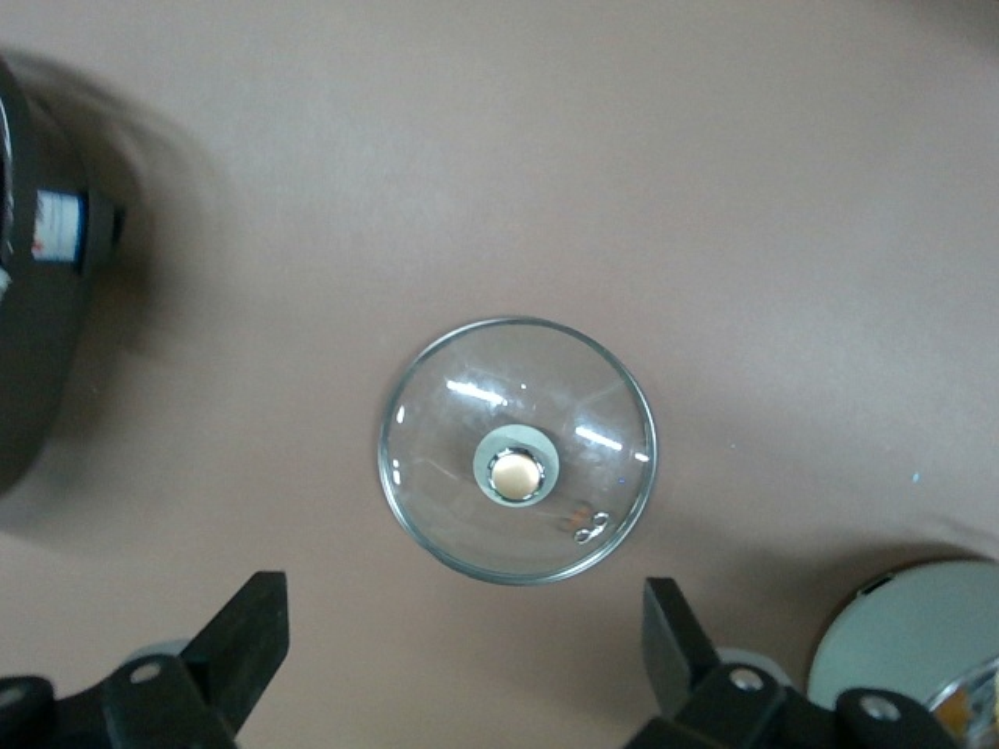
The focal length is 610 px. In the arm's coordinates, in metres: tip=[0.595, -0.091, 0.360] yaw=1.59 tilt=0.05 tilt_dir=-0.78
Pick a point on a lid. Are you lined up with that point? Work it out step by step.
Lid: at (519, 451)
Where the gripper would land: (508, 400)
Gap right in the picture ≈ 0.008 m
Gap up in the picture ≈ -0.032 m
Picture right, in the arm's axes = (cos(yaw), sin(yaw)) = (cos(1.59), sin(1.59)) = (-0.019, 1.000)
Picture up, in the arm's axes = (-sin(yaw), cos(yaw)) = (-1.000, -0.019)
Move = gap right × picture right + gap up × picture up = 0.008 × (-0.019, 1.000) + (-0.032) × (-1.000, -0.019) = (0.032, 0.009) m
Goal = tip + move = (0.595, -0.091) + (0.032, 0.009) = (0.627, -0.082) m
Length of the move = √(0.032² + 0.009²) = 0.033 m
Lined up (within 0.02 m)? 0.033 ≥ 0.02, so no
